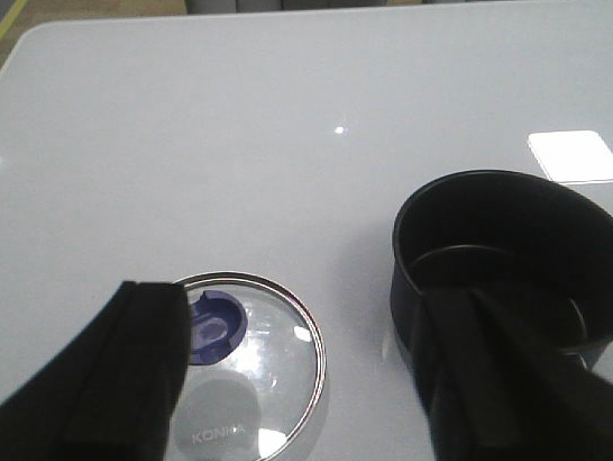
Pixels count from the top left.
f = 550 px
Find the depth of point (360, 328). 17.7 inches
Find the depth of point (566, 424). 2.9 inches
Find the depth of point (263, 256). 19.8 inches
